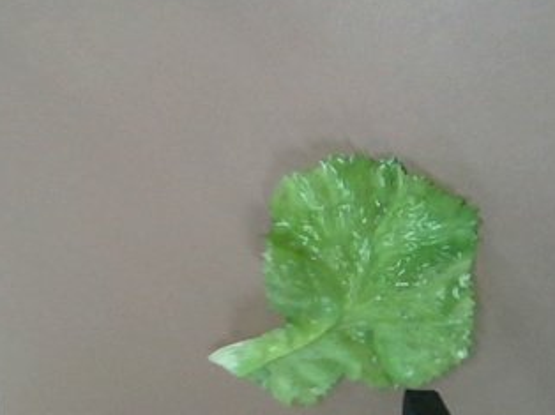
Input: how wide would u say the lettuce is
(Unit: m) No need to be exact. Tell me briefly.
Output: 0.11 m, roughly.
